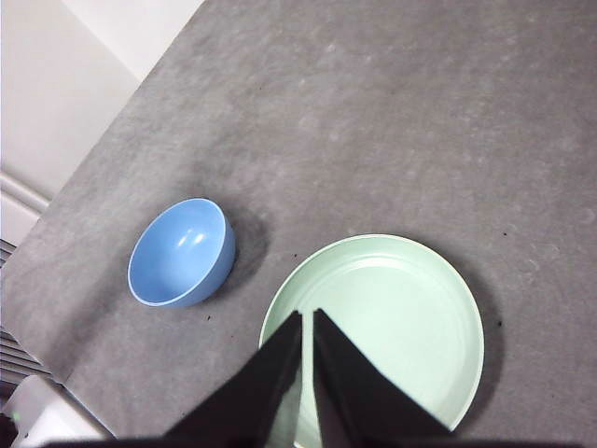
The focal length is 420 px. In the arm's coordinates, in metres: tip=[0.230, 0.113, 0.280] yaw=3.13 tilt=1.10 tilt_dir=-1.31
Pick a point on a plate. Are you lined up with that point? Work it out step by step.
Plate: pixel (392, 327)
Going straight down, the gripper lands: below the image
Offset right in the image ≈ -0.043 m
Offset up in the image ≈ 0.106 m
Image right, in the arm's axes = (cos(yaw), sin(yaw)) = (cos(3.13), sin(3.13)) = (-1.000, 0.012)
Image up, in the arm's axes = (-sin(yaw), cos(yaw)) = (-0.012, -1.000)
Move = offset right × image right + offset up × image up = -0.043 × (-1.000, 0.012) + 0.106 × (-0.012, -1.000) = (0.042, -0.107) m
Target = tip + move = (0.230, 0.113) + (0.042, -0.107) = (0.272, 0.006) m
Distance to move = √(0.042² + (-0.107)²) = 0.115 m
Lined up (within 0.02 m)? 0.115 ≥ 0.02, so no
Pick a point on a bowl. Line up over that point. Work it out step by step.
Bowl: pixel (179, 253)
Going straight down, the gripper lands: below the image
Offset right in the image ≈ -0.297 m
Offset up in the image ≈ 0.244 m
Image right, in the arm's axes = (cos(yaw), sin(yaw)) = (cos(3.13), sin(3.13)) = (-1.000, 0.012)
Image up, in the arm's axes = (-sin(yaw), cos(yaw)) = (-0.012, -1.000)
Move = offset right × image right + offset up × image up = -0.297 × (-1.000, 0.012) + 0.244 × (-0.012, -1.000) = (0.294, -0.248) m
Target = tip + move = (0.230, 0.113) + (0.294, -0.248) = (0.524, -0.135) m
Distance to move = √(0.294² + (-0.248)²) = 0.385 m
Lined up already (within 0.02 m)? 0.385 ≥ 0.02, so no
